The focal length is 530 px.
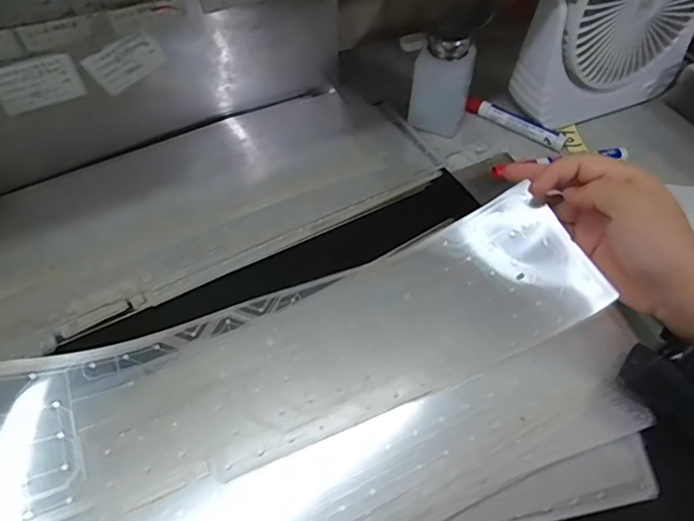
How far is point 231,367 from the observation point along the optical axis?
0.34m

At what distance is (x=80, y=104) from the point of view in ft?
1.52

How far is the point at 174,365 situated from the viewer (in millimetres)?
343

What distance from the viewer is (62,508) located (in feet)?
0.96

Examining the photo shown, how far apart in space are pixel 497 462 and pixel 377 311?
0.407 feet

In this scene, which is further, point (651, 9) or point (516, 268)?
point (651, 9)

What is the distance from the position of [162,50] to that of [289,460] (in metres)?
0.36

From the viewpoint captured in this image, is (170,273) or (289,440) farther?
(170,273)

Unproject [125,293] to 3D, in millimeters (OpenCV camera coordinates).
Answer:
(-166, 26, 415)

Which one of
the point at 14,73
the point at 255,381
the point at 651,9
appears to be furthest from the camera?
the point at 651,9

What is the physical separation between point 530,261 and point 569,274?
0.094 feet

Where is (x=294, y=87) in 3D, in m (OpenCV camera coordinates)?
(-0.055, -0.185, 0.575)

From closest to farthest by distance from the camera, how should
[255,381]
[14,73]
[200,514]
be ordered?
[200,514]
[255,381]
[14,73]

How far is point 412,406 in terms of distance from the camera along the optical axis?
32.3cm

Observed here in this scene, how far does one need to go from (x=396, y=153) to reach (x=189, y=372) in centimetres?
29.1

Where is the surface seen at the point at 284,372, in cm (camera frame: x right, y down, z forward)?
(-3.8, 7.1, 33.5)

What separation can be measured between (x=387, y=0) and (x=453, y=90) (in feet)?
0.75

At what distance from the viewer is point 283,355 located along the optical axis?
13.46 inches

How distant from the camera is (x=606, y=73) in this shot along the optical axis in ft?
1.72

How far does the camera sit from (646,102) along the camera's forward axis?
1.964ft

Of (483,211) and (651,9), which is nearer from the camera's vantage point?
(483,211)

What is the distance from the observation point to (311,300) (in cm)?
36.9

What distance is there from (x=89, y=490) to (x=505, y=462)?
0.775ft
